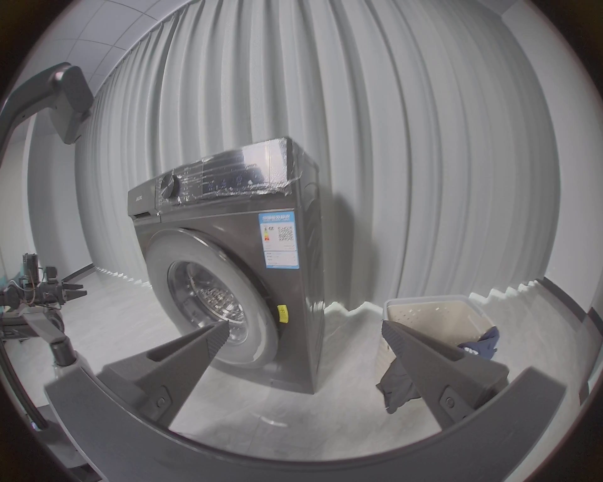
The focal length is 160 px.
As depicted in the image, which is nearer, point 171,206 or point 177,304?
point 171,206

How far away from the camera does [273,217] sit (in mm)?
285

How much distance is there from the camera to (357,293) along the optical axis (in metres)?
0.903

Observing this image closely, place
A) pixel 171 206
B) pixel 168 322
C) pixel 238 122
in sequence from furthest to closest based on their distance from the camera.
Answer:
pixel 168 322 > pixel 238 122 > pixel 171 206

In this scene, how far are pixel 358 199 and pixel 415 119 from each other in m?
0.527

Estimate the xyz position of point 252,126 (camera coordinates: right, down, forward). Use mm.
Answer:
(-267, -621, 758)

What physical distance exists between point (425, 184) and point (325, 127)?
0.570 meters

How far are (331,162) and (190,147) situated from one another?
0.868 metres

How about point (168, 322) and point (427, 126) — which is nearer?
point (427, 126)

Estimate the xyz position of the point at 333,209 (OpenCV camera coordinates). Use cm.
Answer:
(16.7, -16.6, 84.2)

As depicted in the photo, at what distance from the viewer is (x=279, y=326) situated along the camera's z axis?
0.373 meters

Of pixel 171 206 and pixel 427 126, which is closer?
pixel 171 206

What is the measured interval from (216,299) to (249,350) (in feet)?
0.766

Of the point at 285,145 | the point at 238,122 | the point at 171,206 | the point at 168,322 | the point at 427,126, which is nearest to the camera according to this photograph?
the point at 285,145

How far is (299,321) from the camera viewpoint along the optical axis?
355 mm

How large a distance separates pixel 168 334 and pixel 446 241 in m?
1.775

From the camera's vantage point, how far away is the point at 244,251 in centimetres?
32.1

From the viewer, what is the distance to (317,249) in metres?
0.517

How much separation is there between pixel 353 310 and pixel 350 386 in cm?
49.6

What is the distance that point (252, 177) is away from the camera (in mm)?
264

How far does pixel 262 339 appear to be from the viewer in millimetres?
346

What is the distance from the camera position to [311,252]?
394 mm

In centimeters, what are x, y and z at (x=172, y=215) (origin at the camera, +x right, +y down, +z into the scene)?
(-31.9, -6.2, 33.6)
